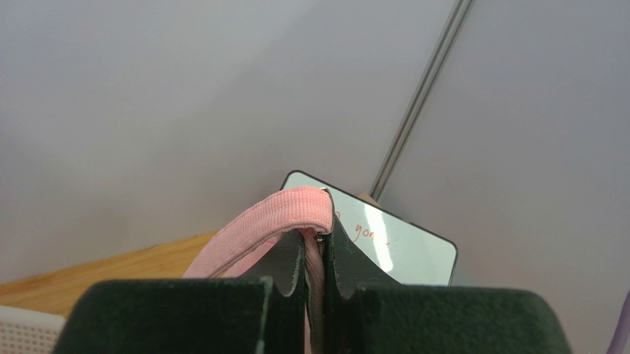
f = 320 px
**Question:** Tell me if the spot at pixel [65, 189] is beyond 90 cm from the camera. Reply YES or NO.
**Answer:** NO

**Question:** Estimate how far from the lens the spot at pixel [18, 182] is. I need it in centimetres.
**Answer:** Around 48 cm.

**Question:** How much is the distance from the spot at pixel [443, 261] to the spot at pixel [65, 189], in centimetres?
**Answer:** roughly 73 cm

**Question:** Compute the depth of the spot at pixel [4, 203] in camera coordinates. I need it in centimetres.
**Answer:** 49 cm or so.

